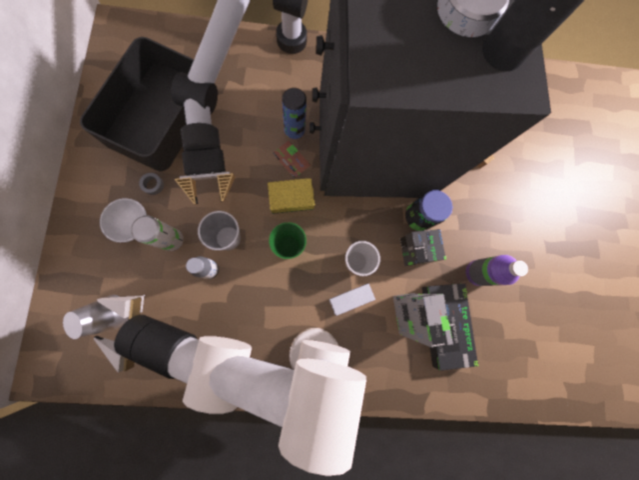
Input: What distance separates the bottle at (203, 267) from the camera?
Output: About 61.8 centimetres
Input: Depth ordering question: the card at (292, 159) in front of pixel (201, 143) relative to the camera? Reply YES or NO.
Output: NO
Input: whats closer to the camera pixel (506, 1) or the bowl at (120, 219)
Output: Pixel (506, 1)
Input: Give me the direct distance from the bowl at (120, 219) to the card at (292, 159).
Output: About 42.6 centimetres
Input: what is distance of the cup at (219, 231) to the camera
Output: About 72.6 centimetres
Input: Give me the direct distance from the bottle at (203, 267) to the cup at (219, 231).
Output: About 13.2 centimetres
